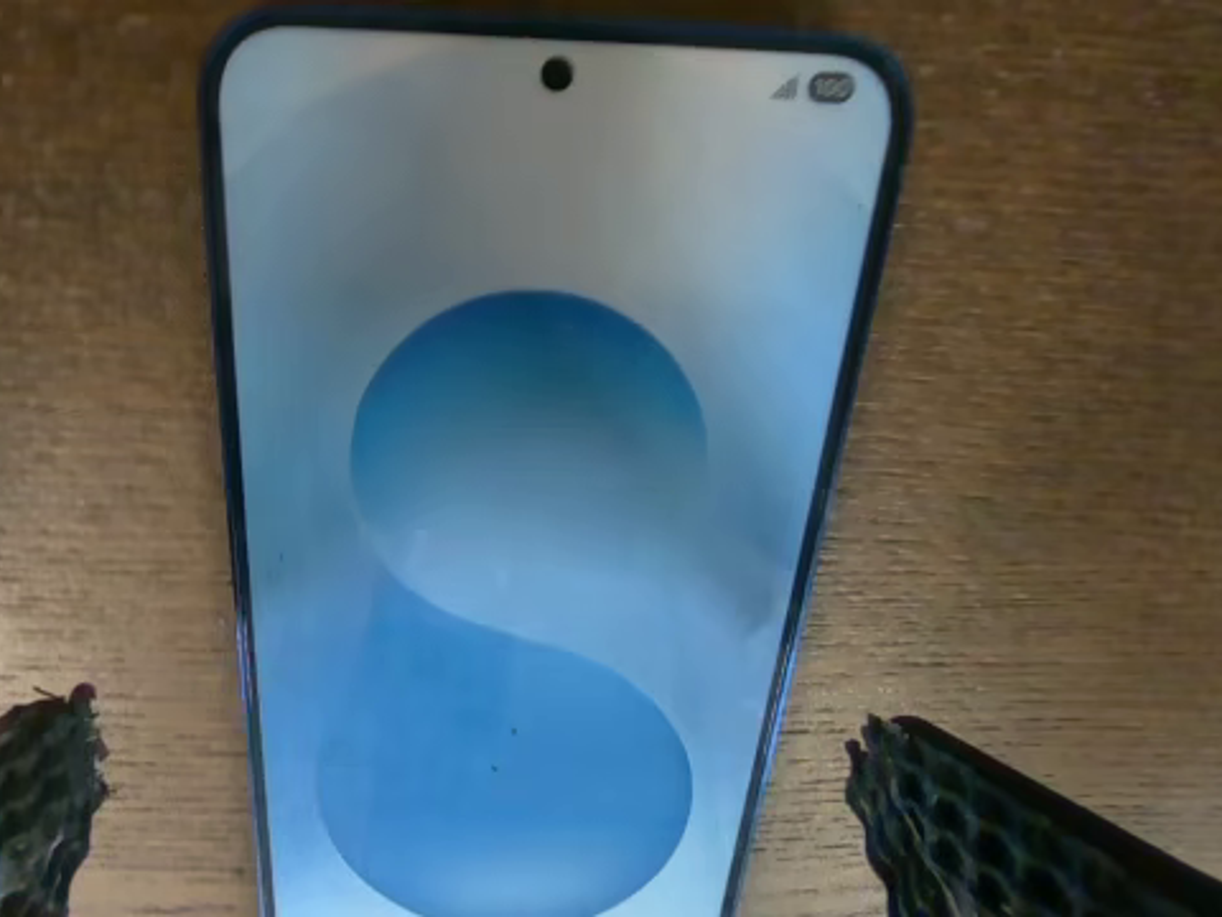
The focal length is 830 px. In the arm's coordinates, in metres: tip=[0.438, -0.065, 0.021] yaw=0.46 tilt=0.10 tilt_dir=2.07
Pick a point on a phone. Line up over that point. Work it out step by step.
Phone: at (551, 217)
Going straight down, the gripper lands at: (487, 654)
Error right in the picture ≈ 0.007 m
Error up in the picture ≈ 0.058 m
Picture right, in the arm's axes = (cos(yaw), sin(yaw)) = (cos(0.46), sin(0.46)) = (0.896, 0.444)
Picture up, in the arm's axes = (-sin(yaw), cos(yaw)) = (-0.444, 0.896)
Move = error right * picture right + error up * picture up = 0.007 * (0.896, 0.444) + 0.058 * (-0.444, 0.896) = (-0.019, 0.055) m
Target = tip + move = (0.438, -0.065) + (-0.019, 0.055) = (0.419, -0.010) m
Distance to move = sqrt((-0.019)^2 + 0.055^2) = 0.058 m
Lined up before the move (within 0.02 m)? 0.058 >= 0.02, so no
